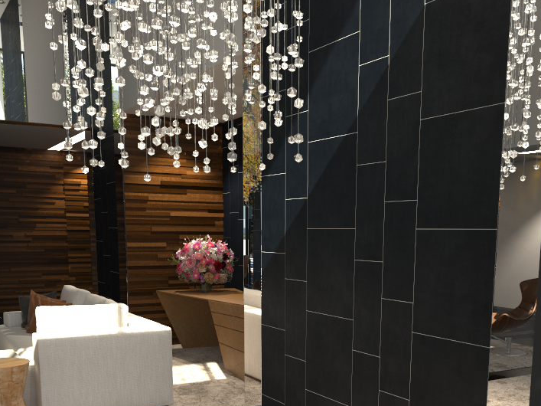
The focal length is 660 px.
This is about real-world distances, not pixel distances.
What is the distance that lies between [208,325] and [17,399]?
12.3 ft

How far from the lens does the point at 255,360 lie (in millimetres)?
5157

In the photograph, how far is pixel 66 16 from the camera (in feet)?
30.7

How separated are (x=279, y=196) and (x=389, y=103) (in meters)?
1.30

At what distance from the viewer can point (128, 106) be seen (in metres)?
7.94

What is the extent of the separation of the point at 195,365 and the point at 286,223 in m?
2.96

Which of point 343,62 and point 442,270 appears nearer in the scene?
point 442,270

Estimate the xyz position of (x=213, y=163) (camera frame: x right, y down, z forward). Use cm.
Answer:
(-72, -47, 877)

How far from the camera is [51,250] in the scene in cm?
1190

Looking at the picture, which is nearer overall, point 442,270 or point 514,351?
point 514,351

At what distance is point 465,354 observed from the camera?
3172 millimetres

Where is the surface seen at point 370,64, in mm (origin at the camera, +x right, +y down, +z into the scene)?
(573, -761, 3982)

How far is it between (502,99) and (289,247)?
2016 mm

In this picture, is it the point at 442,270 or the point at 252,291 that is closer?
the point at 442,270

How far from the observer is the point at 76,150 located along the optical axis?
1209cm

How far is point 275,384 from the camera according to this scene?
15.9 ft

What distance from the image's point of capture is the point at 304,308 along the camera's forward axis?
14.9 ft

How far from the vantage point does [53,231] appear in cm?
1194

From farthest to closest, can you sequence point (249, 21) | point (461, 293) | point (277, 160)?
point (277, 160), point (249, 21), point (461, 293)

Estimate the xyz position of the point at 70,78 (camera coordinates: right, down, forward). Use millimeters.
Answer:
(-2598, -1559, 9341)

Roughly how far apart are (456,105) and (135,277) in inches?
222

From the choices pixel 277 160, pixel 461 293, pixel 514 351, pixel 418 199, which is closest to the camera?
pixel 514 351

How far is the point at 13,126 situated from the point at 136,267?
2752 millimetres
